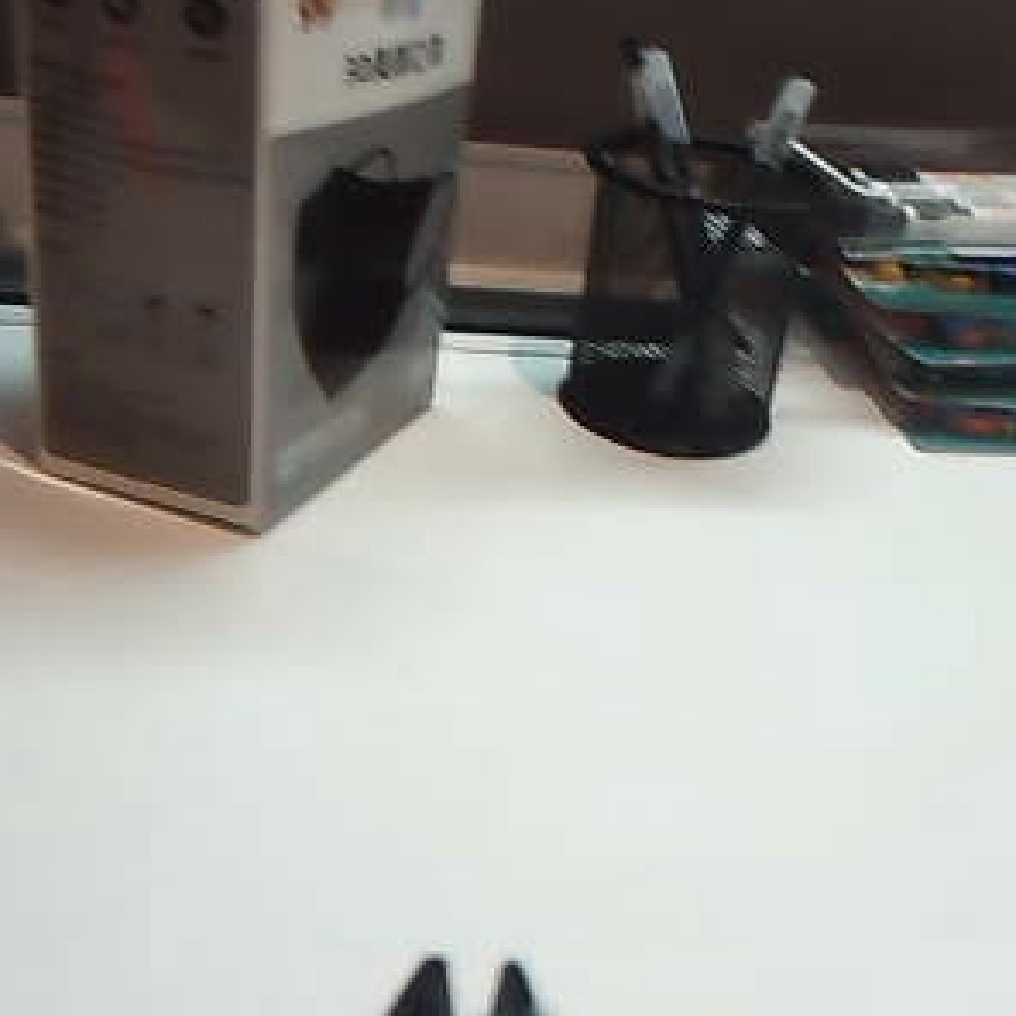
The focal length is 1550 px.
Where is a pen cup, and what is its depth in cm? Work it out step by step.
Position in the image: (684, 279)
Edge pixels: (666, 450), (701, 143)
Span in the image = √((701 - 666)² + (450 - 143)²) = 309 px
Actual span ≈ 12.0 cm
Distance = focal length × actual span / span in the image = 1550 × 12.0 / 309 = 60.2 cm
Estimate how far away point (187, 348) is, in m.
0.459
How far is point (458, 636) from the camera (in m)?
0.442
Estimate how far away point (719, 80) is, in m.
0.752
